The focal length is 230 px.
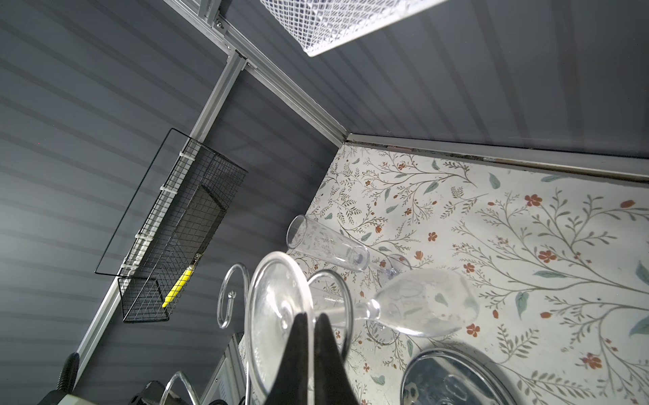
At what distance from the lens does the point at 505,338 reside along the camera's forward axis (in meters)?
0.295

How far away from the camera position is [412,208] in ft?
1.525

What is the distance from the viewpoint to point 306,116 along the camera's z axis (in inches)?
27.77

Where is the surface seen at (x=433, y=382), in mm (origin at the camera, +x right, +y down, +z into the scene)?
(170, 244, 319)

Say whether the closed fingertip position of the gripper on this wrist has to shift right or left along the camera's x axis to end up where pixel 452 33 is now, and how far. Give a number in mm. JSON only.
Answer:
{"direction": "right", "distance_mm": 167}

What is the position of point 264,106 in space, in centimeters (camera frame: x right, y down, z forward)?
(-13.6, -24.2, 64.5)

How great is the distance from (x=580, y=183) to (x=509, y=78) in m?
0.162

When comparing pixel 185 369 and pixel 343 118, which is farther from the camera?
pixel 185 369

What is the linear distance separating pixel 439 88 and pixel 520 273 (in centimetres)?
27.8

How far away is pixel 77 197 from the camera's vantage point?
498mm

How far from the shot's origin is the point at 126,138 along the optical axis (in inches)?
20.23

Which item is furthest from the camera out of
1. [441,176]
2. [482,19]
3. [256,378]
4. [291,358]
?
[441,176]

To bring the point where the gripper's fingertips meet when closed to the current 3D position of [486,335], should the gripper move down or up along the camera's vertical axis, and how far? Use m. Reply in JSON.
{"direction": "down", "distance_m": 0.126}

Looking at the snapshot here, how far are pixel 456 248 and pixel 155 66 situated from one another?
70.0 cm

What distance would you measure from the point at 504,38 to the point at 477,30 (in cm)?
2.8

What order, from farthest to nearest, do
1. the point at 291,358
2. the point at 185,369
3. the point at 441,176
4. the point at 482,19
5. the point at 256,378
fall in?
1. the point at 185,369
2. the point at 441,176
3. the point at 482,19
4. the point at 256,378
5. the point at 291,358

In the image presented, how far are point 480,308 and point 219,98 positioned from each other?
65.8 centimetres

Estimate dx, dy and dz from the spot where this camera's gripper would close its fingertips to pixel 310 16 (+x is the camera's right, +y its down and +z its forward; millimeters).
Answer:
(0, -172, 68)

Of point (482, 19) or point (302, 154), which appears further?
point (302, 154)

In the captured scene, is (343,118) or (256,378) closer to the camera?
(256,378)

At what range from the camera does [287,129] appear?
0.696 meters

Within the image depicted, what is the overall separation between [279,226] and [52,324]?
1.912ft

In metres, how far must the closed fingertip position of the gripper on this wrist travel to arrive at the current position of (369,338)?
0.402

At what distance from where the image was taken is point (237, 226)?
69.5 cm

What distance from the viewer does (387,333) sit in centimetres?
40.6

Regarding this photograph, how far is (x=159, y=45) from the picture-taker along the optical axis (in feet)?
1.645

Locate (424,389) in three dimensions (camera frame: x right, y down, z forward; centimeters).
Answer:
(15.9, 25.7, 32.3)
